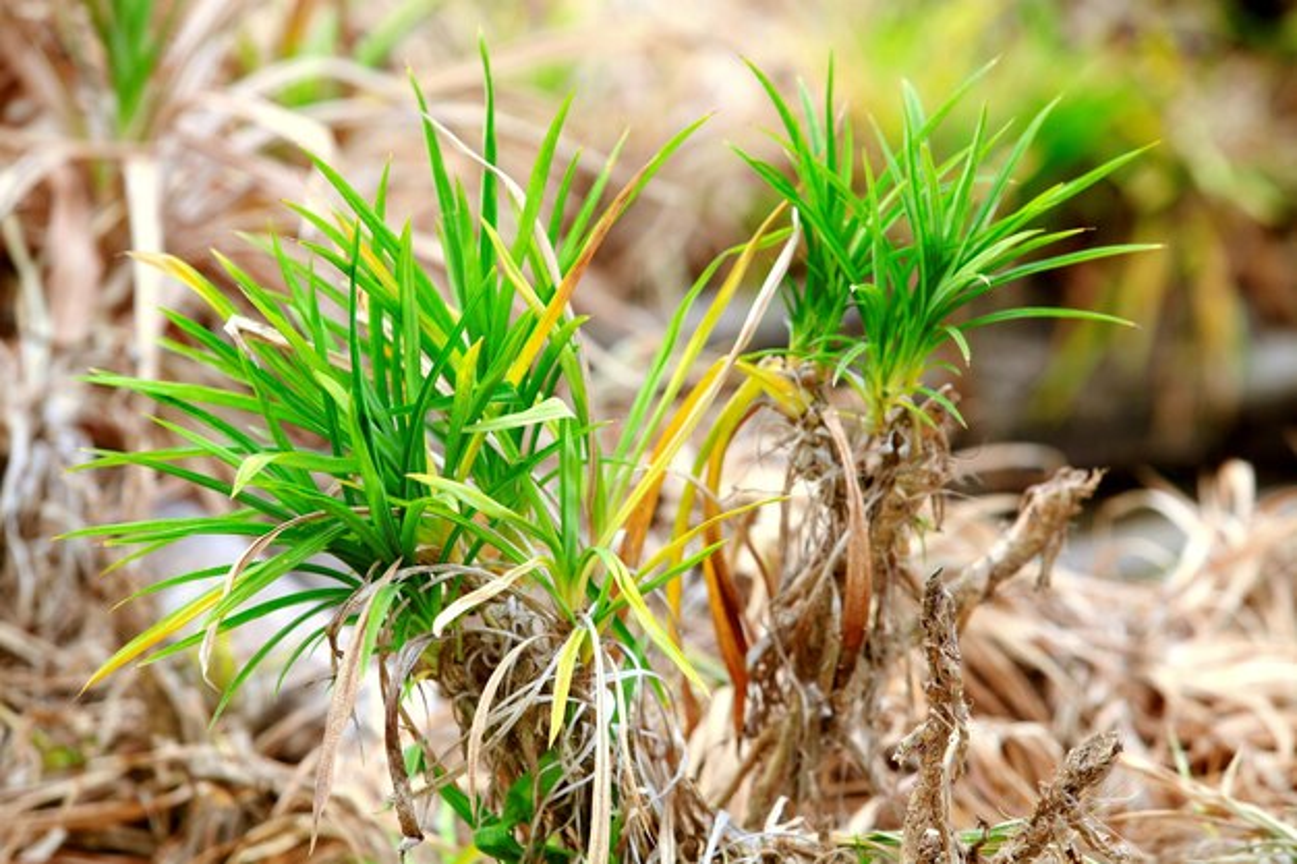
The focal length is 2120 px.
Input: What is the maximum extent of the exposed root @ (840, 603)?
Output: About 18.0 centimetres.
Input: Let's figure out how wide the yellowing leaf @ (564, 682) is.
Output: About 0.7 centimetres.
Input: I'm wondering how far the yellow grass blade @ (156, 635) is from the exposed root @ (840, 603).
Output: About 29.4 centimetres.
